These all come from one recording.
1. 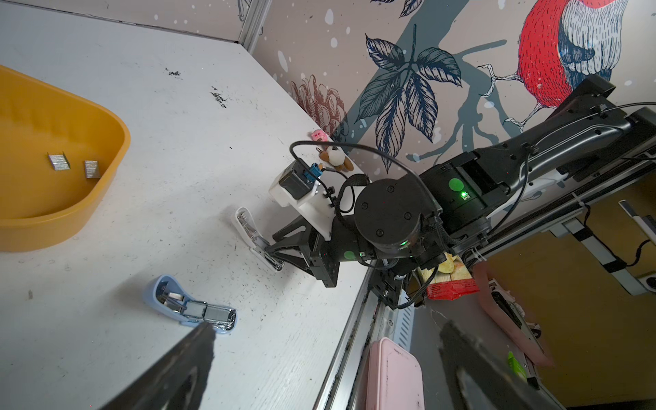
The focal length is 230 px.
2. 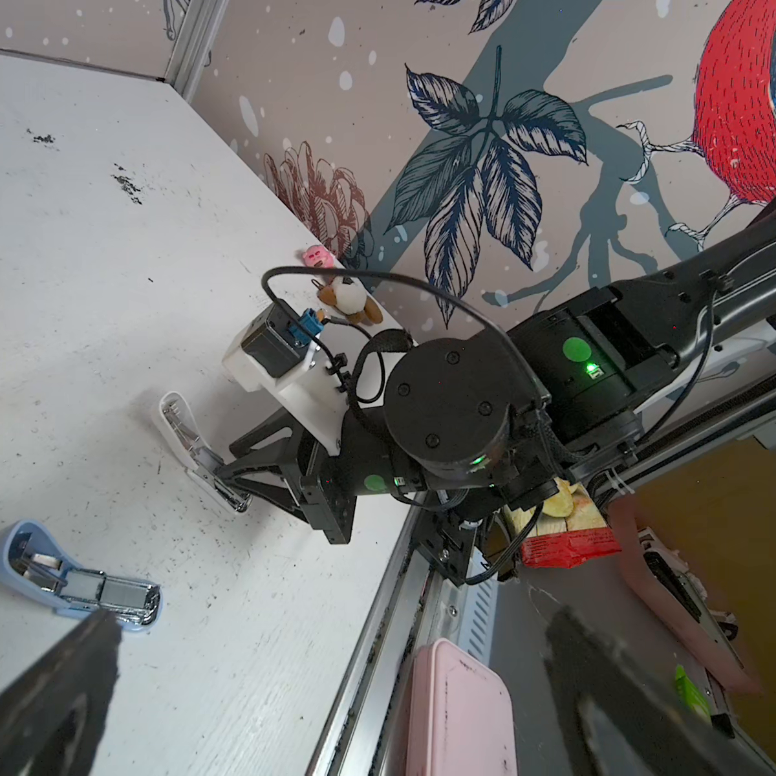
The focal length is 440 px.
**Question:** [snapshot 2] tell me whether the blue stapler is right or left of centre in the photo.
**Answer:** left

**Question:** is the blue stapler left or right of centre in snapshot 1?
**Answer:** left

